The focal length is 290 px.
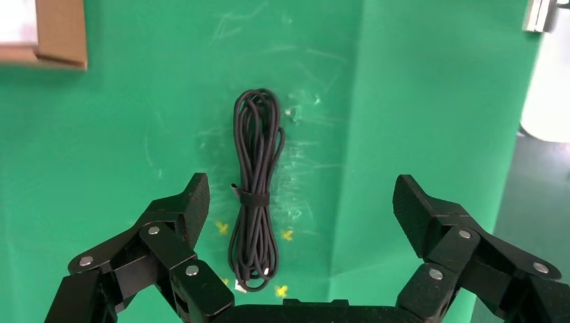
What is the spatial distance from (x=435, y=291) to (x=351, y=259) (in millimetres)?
219

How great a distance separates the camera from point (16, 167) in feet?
0.912

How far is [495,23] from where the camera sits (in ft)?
0.793

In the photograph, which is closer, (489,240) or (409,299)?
(409,299)

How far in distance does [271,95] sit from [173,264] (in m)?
0.182

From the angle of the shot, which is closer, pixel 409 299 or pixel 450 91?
pixel 409 299

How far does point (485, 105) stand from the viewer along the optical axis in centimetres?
25.5

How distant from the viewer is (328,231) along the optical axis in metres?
0.282

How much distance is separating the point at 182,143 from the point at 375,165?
0.587 feet

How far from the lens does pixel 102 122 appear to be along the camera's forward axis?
268 mm

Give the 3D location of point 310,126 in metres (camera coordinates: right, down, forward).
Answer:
(0.023, -0.034, 0.264)

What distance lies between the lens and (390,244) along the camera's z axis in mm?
283

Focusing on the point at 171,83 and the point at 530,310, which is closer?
the point at 530,310

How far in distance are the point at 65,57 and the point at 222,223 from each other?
0.634 ft

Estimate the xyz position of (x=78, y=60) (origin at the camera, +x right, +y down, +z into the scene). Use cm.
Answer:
(-17.9, -9.1, 25.1)

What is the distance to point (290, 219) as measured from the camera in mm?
281

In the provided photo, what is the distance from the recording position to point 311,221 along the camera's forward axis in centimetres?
28.1
